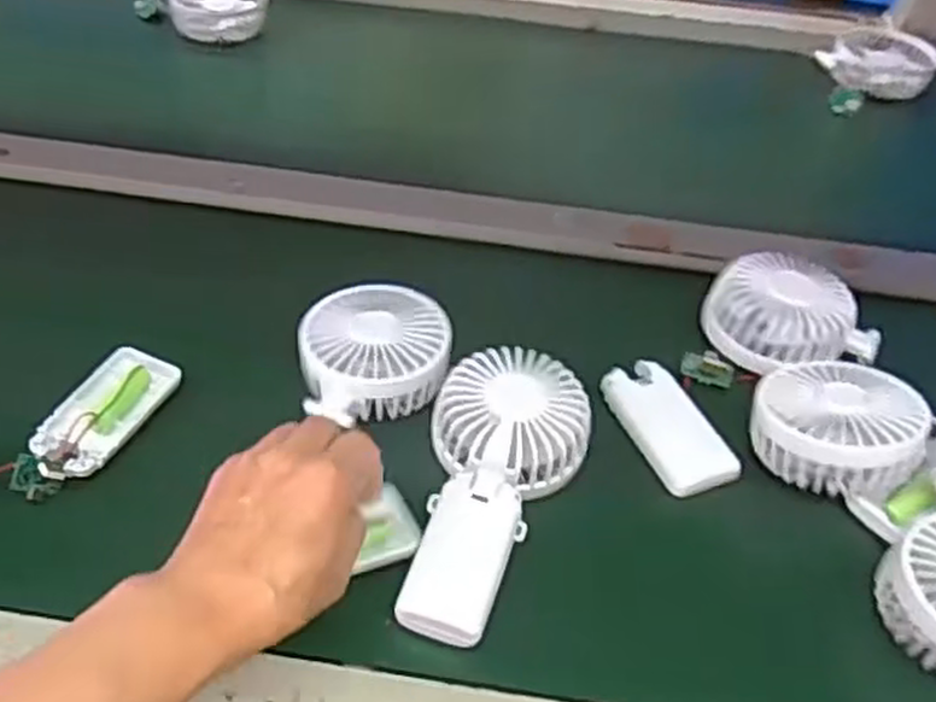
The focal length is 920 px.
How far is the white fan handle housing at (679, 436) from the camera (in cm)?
55.4
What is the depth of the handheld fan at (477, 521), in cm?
49.5
